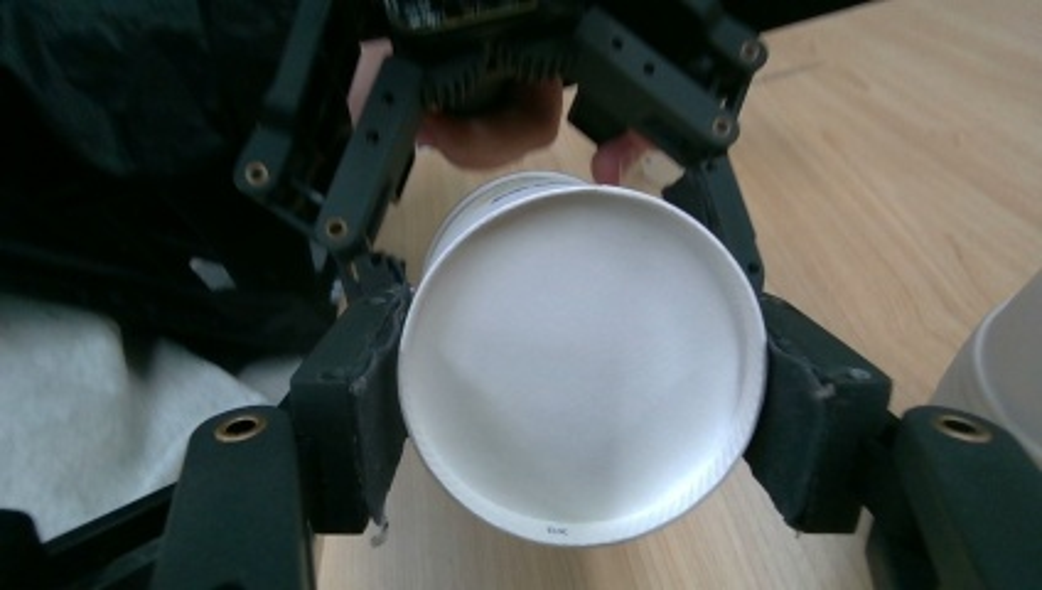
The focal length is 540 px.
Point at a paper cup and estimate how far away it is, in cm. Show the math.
Pixel: (583, 360)
Endpoints: (525, 538), (640, 195)
Span in the image = √((640 - 525)² + (538 - 195)²) = 362 px
Physical span ≈ 5.5 cm
Depth = focal length × physical span / span in the image = 540 × 5.5 / 362 = 8.2 cm
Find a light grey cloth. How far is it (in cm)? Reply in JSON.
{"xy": [106, 404], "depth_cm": 23.2}
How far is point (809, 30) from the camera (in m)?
0.467
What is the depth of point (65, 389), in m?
0.222
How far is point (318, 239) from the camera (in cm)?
12.5
